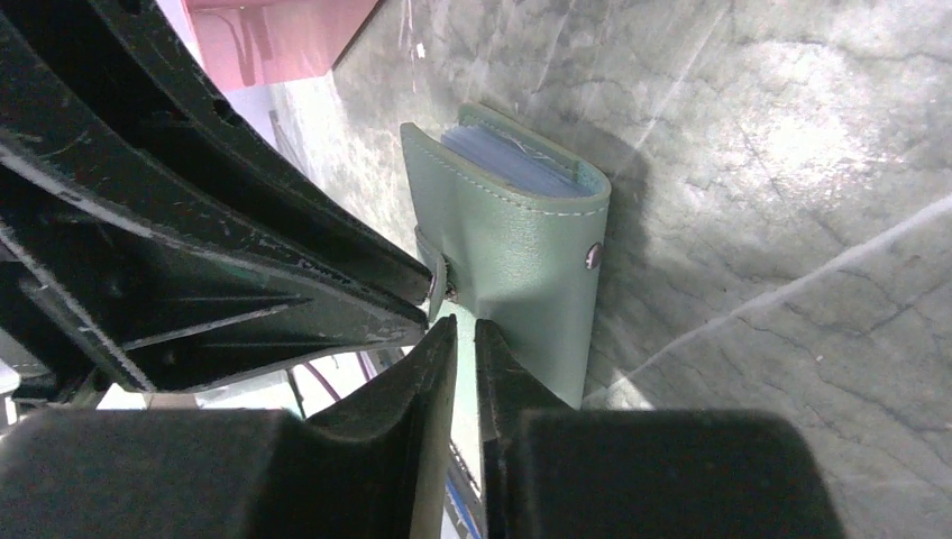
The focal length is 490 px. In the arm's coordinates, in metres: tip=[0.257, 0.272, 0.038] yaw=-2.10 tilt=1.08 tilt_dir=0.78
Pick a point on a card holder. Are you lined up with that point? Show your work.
Card holder: at (513, 238)
Spot straight below the gripper: (546, 298)
Gap right in the image ≈ 0.015 m, after correcting for the viewing angle (in raw pixels, the point is left of the landing spot)
Gap up in the image ≈ 0.039 m
Image right, in the arm's axes = (cos(yaw), sin(yaw)) = (cos(-2.10), sin(-2.10)) = (-0.505, -0.863)
Image up, in the arm's axes = (-sin(yaw), cos(yaw)) = (0.863, -0.505)
Move = gap right · image right + gap up · image up = 0.015 · (-0.505, -0.863) + 0.039 · (0.863, -0.505) = (0.026, -0.033) m
Target = tip + move = (0.257, 0.272) + (0.026, -0.033) = (0.283, 0.239) m
Length of the move = √(0.026² + (-0.033)²) = 0.042 m
Lined up (within 0.02 m)? 0.042 ≥ 0.02, so no
